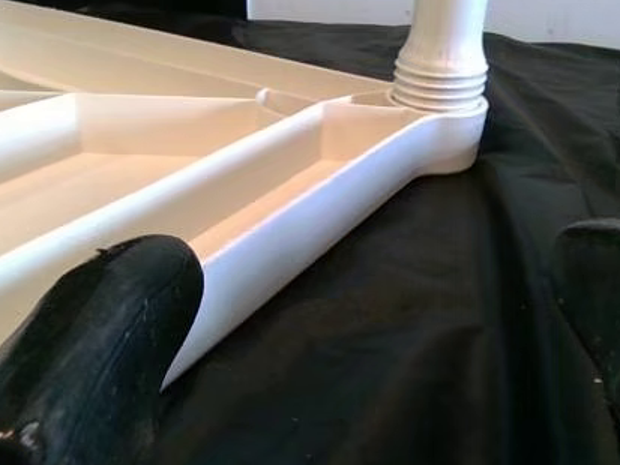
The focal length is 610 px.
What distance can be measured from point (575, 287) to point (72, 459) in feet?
0.239

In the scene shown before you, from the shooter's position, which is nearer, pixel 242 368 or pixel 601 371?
pixel 601 371

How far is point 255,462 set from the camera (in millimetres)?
156

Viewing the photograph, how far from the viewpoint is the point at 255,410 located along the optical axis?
0.171 m

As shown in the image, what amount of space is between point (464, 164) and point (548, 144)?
0.187 feet

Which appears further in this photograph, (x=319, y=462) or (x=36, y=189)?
(x=36, y=189)

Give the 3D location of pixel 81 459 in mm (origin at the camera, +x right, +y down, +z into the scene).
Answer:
(-23, 23, 65)

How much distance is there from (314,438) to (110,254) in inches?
3.76

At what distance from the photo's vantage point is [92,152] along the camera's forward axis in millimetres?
319

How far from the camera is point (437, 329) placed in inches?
7.97

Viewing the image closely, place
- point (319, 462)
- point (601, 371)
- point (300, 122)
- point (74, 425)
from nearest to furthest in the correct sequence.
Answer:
point (74, 425), point (601, 371), point (319, 462), point (300, 122)

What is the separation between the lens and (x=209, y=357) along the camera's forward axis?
0.624 feet

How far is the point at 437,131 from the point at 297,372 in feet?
0.539

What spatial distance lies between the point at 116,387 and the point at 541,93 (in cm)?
41.4

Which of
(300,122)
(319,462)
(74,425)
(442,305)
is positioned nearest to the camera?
(74,425)

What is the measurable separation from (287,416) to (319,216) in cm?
7.7

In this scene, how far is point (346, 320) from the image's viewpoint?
0.208m

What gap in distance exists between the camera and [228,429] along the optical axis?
0.165 metres

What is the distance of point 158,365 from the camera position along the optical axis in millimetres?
83

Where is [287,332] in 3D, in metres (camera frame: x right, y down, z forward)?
(-0.008, 0.032, 0.202)

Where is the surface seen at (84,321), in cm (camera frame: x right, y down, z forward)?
(-2.6, 1.0, 7.1)

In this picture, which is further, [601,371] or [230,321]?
[230,321]

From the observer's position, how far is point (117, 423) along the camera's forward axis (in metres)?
0.072
